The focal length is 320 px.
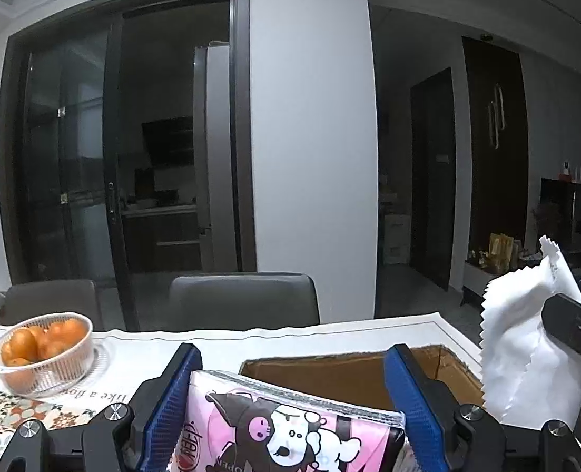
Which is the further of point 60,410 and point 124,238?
point 124,238

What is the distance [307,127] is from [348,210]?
1.407ft

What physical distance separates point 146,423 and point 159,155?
3761mm

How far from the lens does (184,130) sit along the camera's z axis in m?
3.319

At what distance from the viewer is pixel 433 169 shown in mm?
2994

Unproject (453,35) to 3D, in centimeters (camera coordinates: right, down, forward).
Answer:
(135.8, -173.9, 211.5)

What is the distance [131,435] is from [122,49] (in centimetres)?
196.8

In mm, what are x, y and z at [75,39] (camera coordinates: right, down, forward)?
(-1233, -1180, 1313)

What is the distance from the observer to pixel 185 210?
3229 millimetres

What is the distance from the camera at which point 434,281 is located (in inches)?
118.55

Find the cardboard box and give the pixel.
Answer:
(423, 371)

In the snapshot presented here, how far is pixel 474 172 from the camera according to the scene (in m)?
2.251

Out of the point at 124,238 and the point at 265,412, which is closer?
the point at 265,412

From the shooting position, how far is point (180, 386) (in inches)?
3.47

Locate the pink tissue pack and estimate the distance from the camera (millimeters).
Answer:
(281, 465), 74 millimeters

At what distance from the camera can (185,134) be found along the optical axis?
3.339 m

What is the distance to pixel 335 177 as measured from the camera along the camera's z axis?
57.49 inches

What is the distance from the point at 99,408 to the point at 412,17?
9.168 ft

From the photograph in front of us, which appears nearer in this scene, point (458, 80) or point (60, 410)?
point (60, 410)
